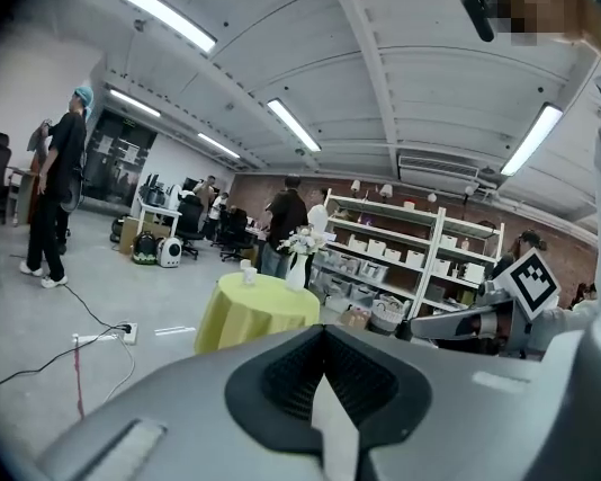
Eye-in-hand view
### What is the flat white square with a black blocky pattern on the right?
It is a printed square marker, similar to the tags that cameras use for tracking.

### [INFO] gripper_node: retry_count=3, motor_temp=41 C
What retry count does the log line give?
The log line gives a retry count of 3.

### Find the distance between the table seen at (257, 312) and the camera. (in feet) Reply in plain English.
The depth is 1.9 feet.

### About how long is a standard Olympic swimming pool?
An Olympic swimming pool is 50 metres long.

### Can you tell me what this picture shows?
It shows a wide-angle view of a busy indoor workspace with several people, shelves along a brick wall, desks and chairs, and part of a gripper in the foreground.

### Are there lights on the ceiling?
Yes, several long lights are glowing on the ceiling.

